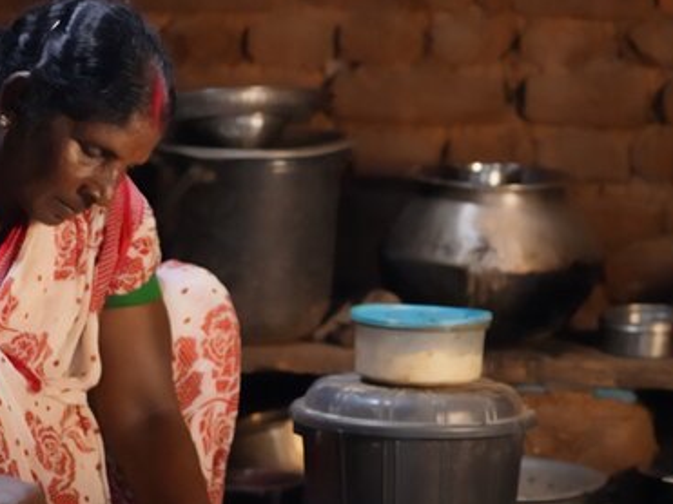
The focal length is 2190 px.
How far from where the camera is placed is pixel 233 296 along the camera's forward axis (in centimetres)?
496

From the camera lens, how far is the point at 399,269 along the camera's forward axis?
4.98 metres

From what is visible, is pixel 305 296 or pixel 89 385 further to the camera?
pixel 305 296

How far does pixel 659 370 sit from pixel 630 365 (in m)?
0.07

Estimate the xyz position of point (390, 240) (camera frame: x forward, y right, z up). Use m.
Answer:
(5.03, 0.12, 0.03)

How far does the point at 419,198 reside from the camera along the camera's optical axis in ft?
16.4

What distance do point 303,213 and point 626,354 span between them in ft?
2.62

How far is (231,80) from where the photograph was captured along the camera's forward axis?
5449mm

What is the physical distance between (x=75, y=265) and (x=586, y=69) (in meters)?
2.09

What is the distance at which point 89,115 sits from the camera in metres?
3.39

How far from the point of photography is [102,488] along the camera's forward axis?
377cm

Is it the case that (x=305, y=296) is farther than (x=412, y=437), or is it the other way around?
(x=305, y=296)

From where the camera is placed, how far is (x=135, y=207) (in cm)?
385

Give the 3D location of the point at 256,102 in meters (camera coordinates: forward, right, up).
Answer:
(5.03, -0.18, 0.34)

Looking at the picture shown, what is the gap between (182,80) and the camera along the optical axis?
546 centimetres

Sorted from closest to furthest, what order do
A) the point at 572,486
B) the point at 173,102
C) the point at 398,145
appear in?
the point at 173,102 → the point at 572,486 → the point at 398,145

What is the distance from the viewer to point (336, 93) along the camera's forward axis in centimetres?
546

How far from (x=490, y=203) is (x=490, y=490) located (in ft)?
3.43

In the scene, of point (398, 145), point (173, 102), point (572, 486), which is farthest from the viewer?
point (398, 145)

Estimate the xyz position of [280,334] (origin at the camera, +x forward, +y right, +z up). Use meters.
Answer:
(5.00, -0.13, -0.19)

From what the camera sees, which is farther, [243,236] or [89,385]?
[243,236]

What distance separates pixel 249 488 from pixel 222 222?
696 mm

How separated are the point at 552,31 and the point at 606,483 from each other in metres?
1.23
